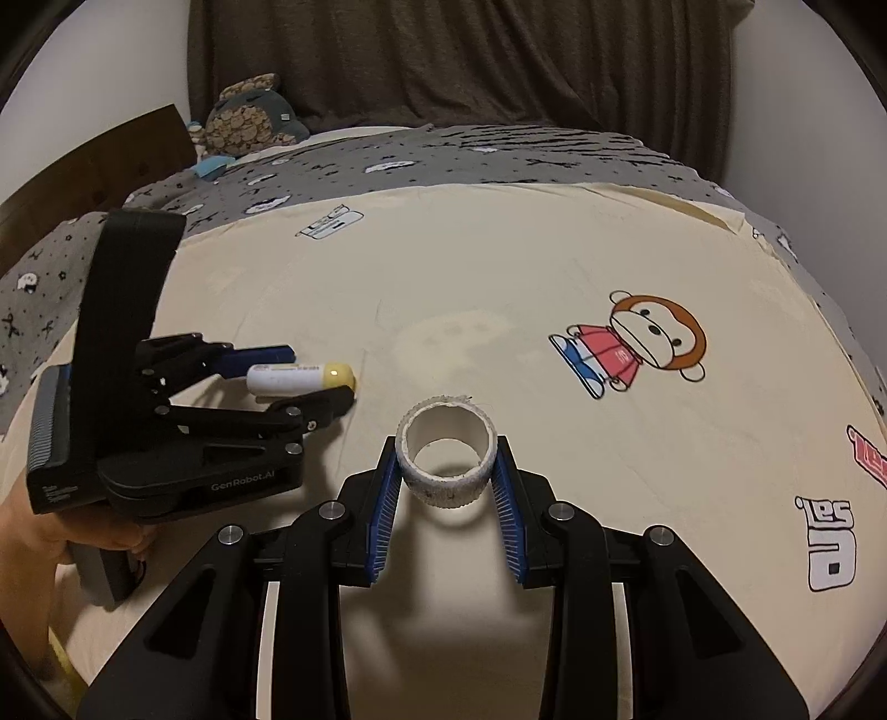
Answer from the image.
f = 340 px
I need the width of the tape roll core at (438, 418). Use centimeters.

Maybe 3.2 cm.

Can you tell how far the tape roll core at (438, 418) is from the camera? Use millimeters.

About 120 mm from the camera.

